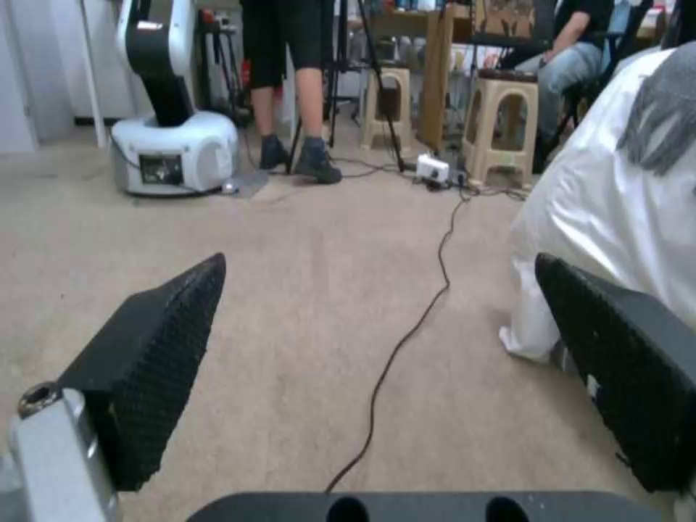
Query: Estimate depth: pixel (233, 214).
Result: I'd estimate 1.47 m.
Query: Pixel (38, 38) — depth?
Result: It's 2.04 m away.
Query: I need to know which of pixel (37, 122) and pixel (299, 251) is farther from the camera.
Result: Pixel (37, 122), I'd say.
